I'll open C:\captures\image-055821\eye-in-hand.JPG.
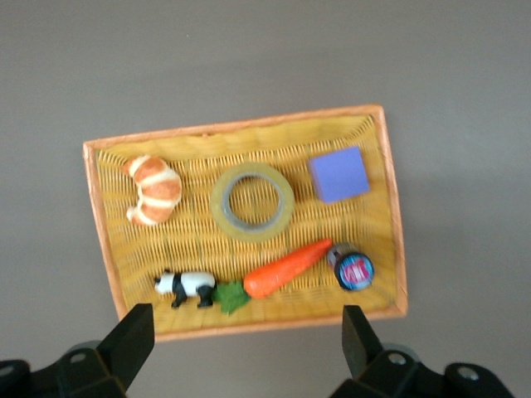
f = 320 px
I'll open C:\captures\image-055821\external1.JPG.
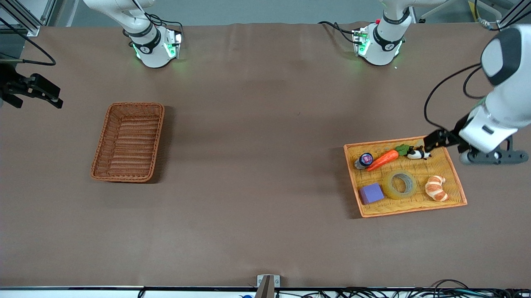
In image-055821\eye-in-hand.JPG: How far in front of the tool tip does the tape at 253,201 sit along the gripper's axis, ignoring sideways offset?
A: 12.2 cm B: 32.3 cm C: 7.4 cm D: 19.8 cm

B: 32.3 cm

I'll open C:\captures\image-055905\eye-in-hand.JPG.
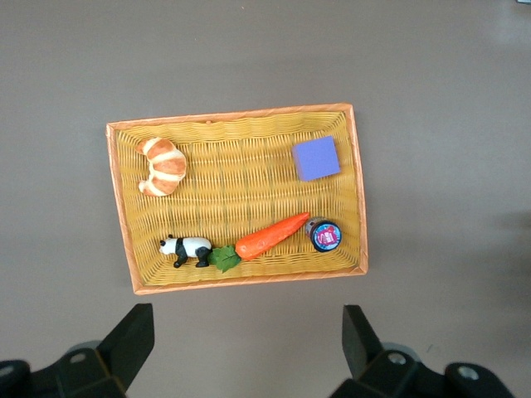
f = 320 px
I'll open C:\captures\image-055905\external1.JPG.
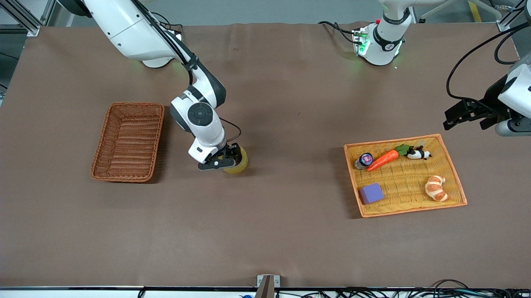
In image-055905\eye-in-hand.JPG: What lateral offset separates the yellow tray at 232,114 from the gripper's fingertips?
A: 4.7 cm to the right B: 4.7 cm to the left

B: 4.7 cm to the left

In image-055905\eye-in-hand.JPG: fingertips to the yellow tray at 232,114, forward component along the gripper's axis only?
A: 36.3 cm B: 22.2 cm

A: 36.3 cm

